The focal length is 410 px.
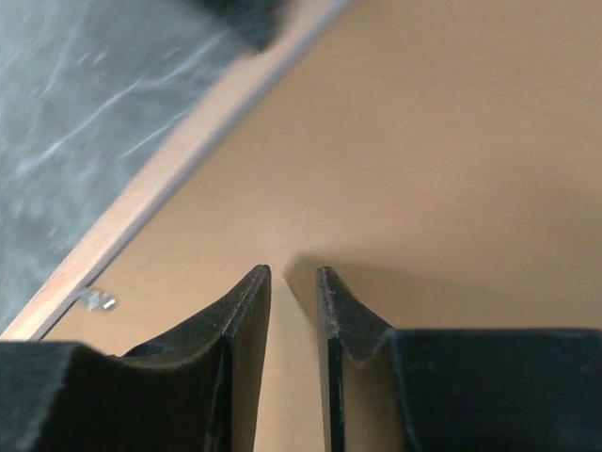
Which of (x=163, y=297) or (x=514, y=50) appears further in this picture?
(x=163, y=297)

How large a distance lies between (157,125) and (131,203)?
0.04 meters

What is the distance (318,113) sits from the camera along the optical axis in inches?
6.30

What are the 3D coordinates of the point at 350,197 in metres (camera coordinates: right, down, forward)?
(0.019, -0.011, 0.155)

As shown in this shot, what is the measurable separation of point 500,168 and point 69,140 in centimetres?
22.2

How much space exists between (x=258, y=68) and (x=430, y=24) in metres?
0.07

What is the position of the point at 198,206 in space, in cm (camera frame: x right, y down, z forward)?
(-4.6, -0.9, 18.4)

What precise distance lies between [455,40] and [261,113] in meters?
0.08

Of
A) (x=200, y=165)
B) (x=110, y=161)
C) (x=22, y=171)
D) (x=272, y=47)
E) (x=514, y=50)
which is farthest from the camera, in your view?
(x=22, y=171)

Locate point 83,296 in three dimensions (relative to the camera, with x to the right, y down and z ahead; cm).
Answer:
(-11.0, 3.5, 20.8)

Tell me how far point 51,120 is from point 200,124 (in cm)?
11.7

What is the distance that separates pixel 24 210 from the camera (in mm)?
249

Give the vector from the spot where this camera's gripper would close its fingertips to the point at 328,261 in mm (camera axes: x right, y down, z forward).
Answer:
(13, -4, 10)

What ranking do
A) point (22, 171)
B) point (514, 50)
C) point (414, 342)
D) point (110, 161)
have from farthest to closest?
point (22, 171)
point (110, 161)
point (514, 50)
point (414, 342)

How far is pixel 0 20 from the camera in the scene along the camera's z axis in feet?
0.83

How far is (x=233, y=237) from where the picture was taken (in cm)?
17.8

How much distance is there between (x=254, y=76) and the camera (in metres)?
0.17

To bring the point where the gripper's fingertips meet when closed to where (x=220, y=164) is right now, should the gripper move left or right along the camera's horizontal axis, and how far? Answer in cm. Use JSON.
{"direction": "left", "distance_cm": 3.2}

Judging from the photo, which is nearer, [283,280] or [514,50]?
[514,50]

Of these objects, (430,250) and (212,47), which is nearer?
(430,250)

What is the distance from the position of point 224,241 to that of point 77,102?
0.415 feet

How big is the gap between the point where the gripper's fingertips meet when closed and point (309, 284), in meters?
0.02

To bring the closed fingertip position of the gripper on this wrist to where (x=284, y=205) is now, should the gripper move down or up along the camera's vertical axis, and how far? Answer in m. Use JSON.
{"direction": "up", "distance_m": 0.026}

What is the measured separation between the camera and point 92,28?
0.22m

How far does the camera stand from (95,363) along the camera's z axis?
3.9 centimetres

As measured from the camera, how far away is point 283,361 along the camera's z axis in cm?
16.9

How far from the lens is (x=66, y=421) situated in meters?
0.04
